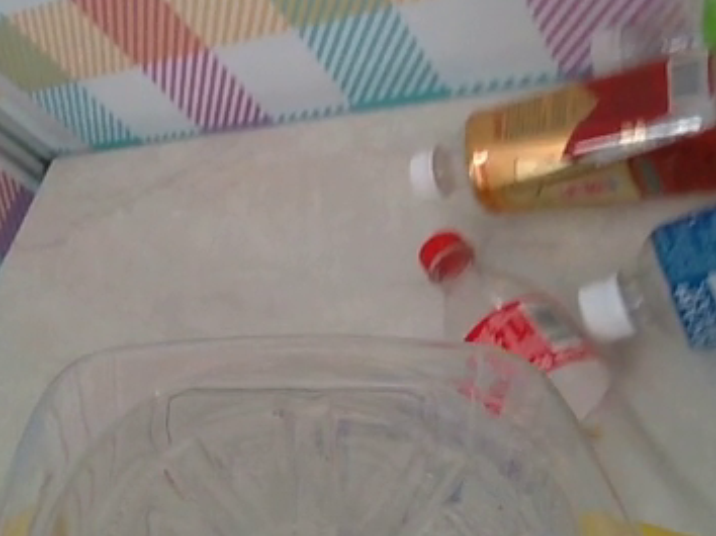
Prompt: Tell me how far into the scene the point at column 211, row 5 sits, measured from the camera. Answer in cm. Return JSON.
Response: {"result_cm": 59.2}

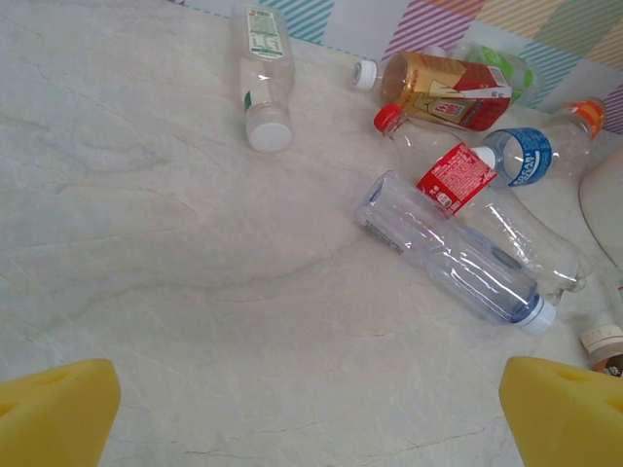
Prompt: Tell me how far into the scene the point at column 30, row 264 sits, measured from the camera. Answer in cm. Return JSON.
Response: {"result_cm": 25.2}

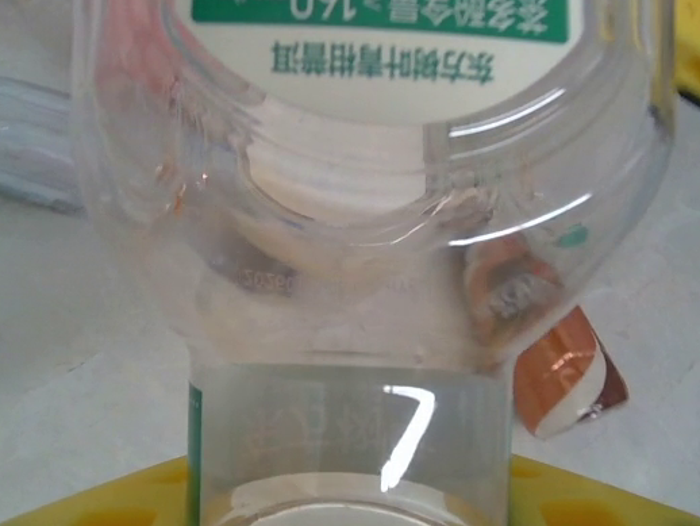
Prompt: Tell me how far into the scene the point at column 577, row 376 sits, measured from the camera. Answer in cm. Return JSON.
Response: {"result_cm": 27.1}

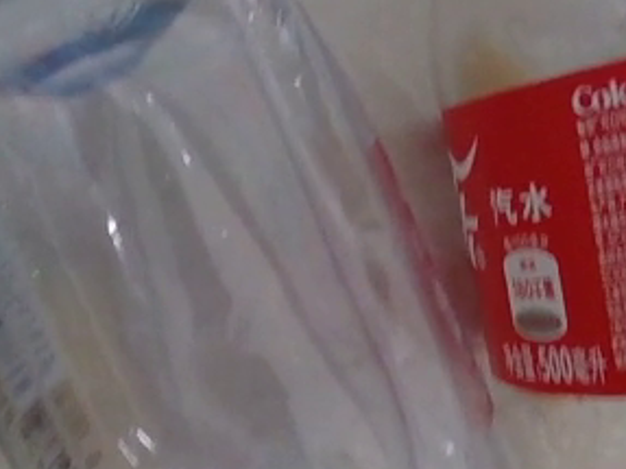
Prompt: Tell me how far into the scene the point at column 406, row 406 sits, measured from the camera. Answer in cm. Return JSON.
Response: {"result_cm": 15.3}

